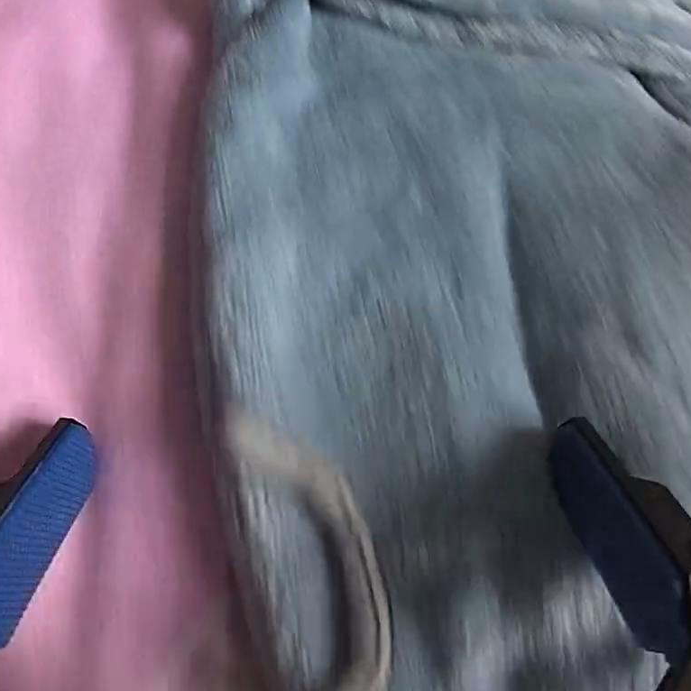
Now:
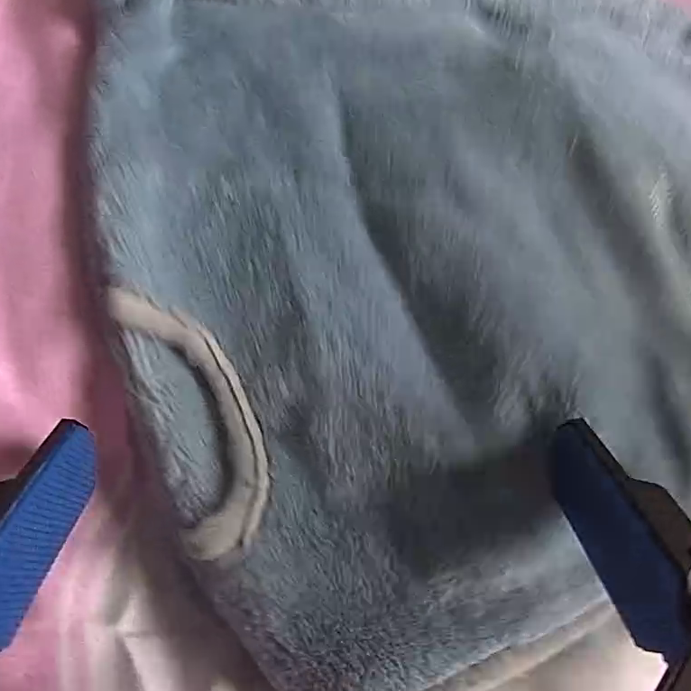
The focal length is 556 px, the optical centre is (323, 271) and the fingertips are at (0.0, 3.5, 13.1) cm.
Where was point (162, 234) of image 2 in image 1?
[296, 332]
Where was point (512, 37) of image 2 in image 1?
[679, 114]
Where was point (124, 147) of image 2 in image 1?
[250, 212]
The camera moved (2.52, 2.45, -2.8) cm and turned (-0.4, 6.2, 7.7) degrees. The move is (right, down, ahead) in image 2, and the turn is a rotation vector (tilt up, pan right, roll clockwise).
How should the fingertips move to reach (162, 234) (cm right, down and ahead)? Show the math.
In image 1: (296, 332)
Lens distortion: small
Without the rotation = (296, 332) rotated by (0.4, -6.2, -7.7) degrees = (244, 336)
Disparity in y = 336 - 234 = 102 px
Pixels from centre = 336 - 271 = 65 px
Depth = (focal length × move down - pixels from centre × move ahead) / disparity = (556 × 2.45 - 65 × (-2.8)) / 102 = (1362.2 - (-182)) / 102 = 1544.2 / 102 = 15.1 cm
Right of the camera ≈ -4.5 cm
Down from the camera ≈ -1.1 cm
From the fingertips = (right, down, depth) - fingertips = (-4.5, -1.1, 15.1) - (0.0, 3.5, 13.1) = (-4.5, -4.6, 2.0) cm
Between the fingers? no
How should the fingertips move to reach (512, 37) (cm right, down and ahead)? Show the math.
In image 1: (679, 114)
Lens distortion: too large to triangulate
Depth by eye ≈ 21.8 cm
Right of the camera ≈ 8.3 cm
Down from the camera ≈ -10.3 cm
From the fingertips = (right, down, depth) - fingertips = (8.3, -10.3, 21.8) - (0.0, 3.5, 13.1) = (8.3, -13.8, 8.7) cm
Between the fingers? no
